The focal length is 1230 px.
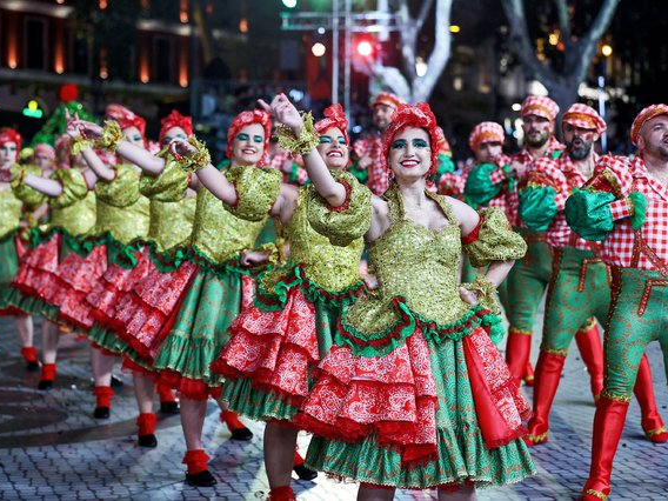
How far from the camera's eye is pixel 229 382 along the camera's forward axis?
635 centimetres

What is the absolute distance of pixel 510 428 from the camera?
509 centimetres

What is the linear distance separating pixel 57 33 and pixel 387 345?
44.7m

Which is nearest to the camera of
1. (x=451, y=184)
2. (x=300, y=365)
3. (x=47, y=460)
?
(x=300, y=365)

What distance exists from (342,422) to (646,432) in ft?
12.4

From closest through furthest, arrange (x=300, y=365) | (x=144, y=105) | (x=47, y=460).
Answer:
1. (x=300, y=365)
2. (x=47, y=460)
3. (x=144, y=105)

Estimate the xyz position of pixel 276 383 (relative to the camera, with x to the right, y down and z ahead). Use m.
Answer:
(-0.28, 0.65, 6.00)

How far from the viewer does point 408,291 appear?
17.1 feet

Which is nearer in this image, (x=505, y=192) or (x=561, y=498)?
(x=561, y=498)

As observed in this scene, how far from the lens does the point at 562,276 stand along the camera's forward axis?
801 cm

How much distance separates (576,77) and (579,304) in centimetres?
1659

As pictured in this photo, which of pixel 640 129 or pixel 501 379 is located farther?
pixel 640 129

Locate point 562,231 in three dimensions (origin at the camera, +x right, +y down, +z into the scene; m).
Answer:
(1.51, -0.13, 8.08)

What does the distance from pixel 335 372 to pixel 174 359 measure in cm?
216

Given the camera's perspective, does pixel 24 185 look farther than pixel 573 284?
Yes

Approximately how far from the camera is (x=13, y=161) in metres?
10.7

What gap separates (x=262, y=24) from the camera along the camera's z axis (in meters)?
48.3

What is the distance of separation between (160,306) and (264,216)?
1.12m

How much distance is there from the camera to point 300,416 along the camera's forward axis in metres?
5.08

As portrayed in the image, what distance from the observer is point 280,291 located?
6269mm

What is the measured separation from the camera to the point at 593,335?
8.76m

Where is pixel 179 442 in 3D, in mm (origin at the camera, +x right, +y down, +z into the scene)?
(-1035, 1287, 8208)

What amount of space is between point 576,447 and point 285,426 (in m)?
2.56
